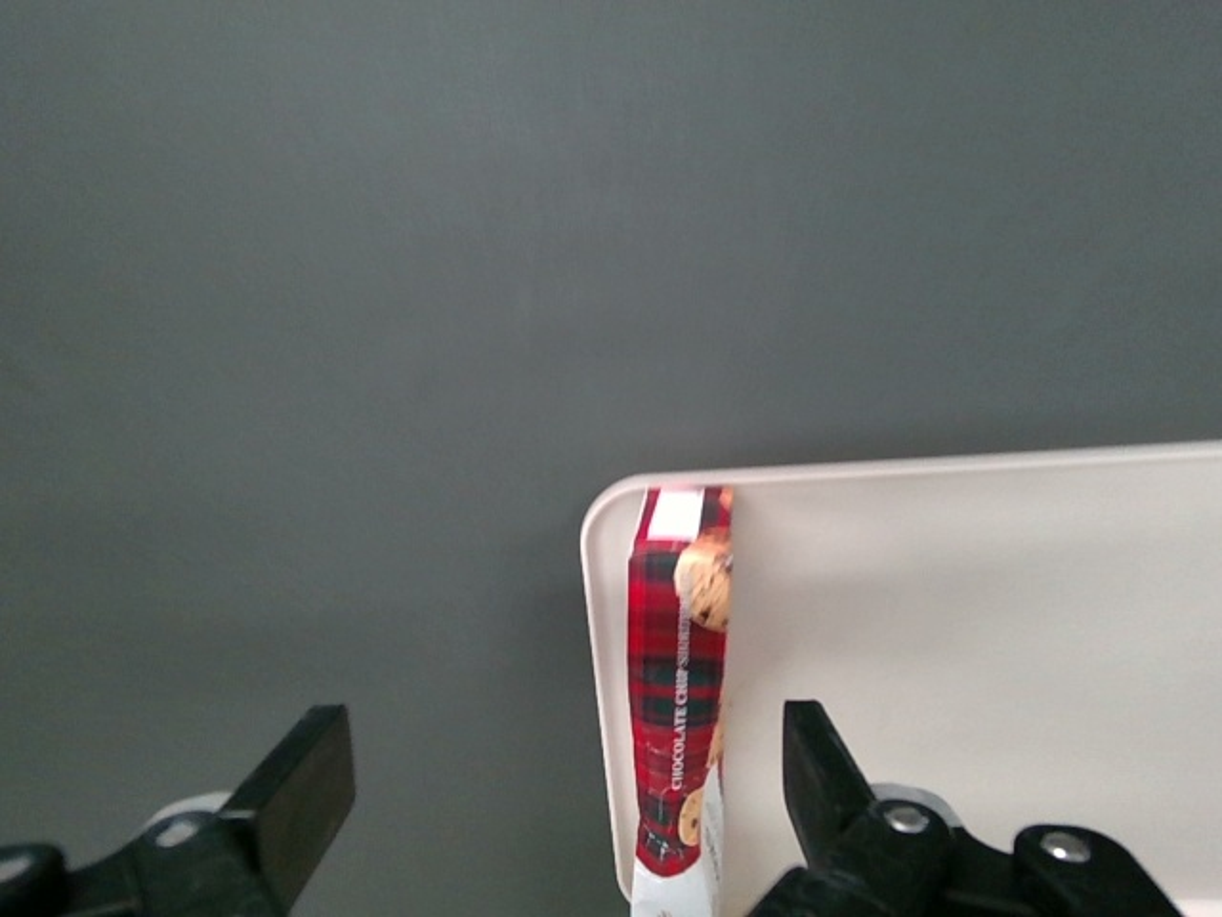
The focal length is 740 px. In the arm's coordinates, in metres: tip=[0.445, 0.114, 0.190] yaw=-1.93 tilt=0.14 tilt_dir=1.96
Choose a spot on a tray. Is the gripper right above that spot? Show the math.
Tray: pixel (991, 633)
Where the gripper would land: (632, 462)
Error right in the picture ≈ 0.188 m
Error up in the picture ≈ -0.090 m
Picture right, in the arm's axes = (cos(yaw), sin(yaw)) = (cos(-1.93), sin(-1.93)) = (-0.352, -0.936)
Picture up, in the arm's axes = (-sin(yaw), cos(yaw)) = (0.936, -0.352)
Move = error right * picture right + error up * picture up = 0.188 * (-0.352, -0.936) + (-0.090) * (0.936, -0.352) = (-0.150, -0.144) m
New position = tip + move = (0.445, 0.114) + (-0.150, -0.144) = (0.295, -0.030) m
Distance to move = sqrt((-0.150)^2 + (-0.144)^2) = 0.208 m
Lined up (within 0.02 m)? 0.208 >= 0.02, so no
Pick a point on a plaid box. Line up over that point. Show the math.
Plaid box: pixel (686, 705)
Where the gripper would land: (632, 462)
Error right in the picture ≈ 0.029 m
Error up in the picture ≈ -0.075 m
Picture right, in the arm's axes = (cos(yaw), sin(yaw)) = (cos(-1.93), sin(-1.93)) = (-0.352, -0.936)
Picture up, in the arm's axes = (-sin(yaw), cos(yaw)) = (0.936, -0.352)
Move = error right * picture right + error up * picture up = 0.029 * (-0.352, -0.936) + (-0.075) * (0.936, -0.352) = (-0.080, -0.001) m
New position = tip + move = (0.445, 0.114) + (-0.080, -0.001) = (0.365, 0.113) m
Distance to move = sqrt((-0.080)^2 + (-0.001)^2) = 0.080 m
Lined up before moving (within 0.02 m)? 0.080 >= 0.02, so no
